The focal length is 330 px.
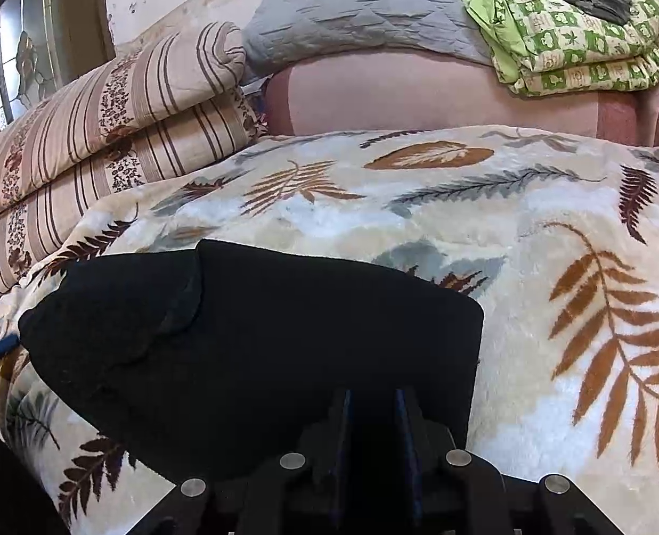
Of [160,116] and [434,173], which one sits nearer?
[434,173]

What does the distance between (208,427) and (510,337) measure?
5.79 inches

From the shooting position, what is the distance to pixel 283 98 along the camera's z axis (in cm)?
66.8

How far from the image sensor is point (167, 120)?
20.19 inches

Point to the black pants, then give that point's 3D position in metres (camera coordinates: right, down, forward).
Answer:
[265, 341], at (-0.029, 0.032, 0.140)

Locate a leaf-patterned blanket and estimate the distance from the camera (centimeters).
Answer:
(601,245), 15.6 centimeters

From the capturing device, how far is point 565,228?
0.553 feet

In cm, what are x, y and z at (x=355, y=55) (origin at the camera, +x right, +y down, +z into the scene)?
(3.6, -43.8, 57.1)

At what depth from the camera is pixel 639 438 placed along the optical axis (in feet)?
0.252

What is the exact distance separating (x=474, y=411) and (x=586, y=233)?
140 millimetres

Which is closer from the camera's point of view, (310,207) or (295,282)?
(295,282)

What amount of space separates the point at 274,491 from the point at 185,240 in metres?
0.296

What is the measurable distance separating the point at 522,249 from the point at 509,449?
0.450 ft

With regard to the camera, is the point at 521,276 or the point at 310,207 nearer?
the point at 521,276

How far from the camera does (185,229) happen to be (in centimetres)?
32.3

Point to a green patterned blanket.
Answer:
(586, 42)

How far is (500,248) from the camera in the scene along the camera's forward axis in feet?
0.673

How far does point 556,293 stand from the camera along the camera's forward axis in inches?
5.69

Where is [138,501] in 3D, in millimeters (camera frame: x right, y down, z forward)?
(-103, 111, 114)

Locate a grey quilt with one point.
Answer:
(363, 17)

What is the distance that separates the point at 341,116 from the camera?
625 mm
